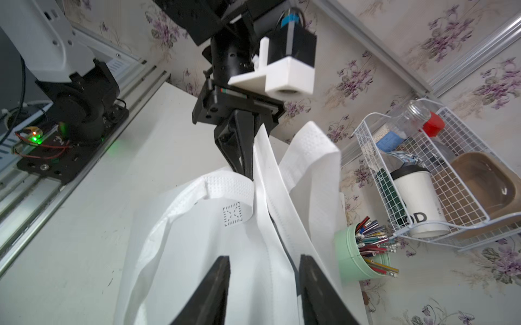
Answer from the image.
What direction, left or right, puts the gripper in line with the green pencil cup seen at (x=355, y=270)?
Right.

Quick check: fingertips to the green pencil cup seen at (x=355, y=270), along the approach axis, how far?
About 18.2 centimeters.

